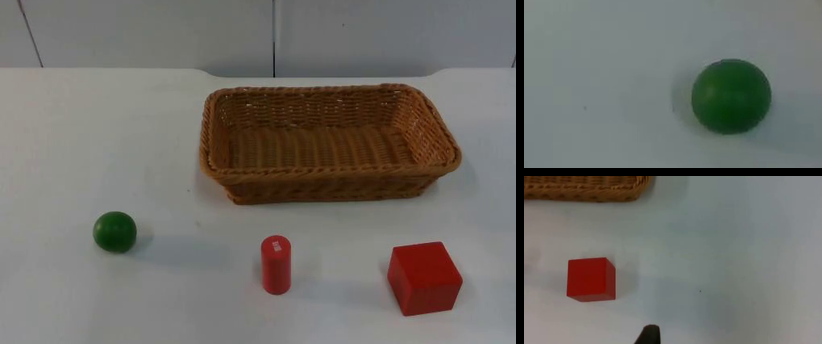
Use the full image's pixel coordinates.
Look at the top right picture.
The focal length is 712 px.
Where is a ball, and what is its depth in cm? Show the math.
Pixel: (730, 96)
Endpoints: (690, 96), (771, 96)
Span in the image = 771 − 690 = 81 px
Actual span ≈ 4.4 cm
Depth = focal length × actual span ÷ span in the image = 712 × 4.4 ÷ 81 = 38.7 cm
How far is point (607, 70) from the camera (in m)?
0.431
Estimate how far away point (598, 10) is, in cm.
44.4
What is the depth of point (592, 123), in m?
0.417
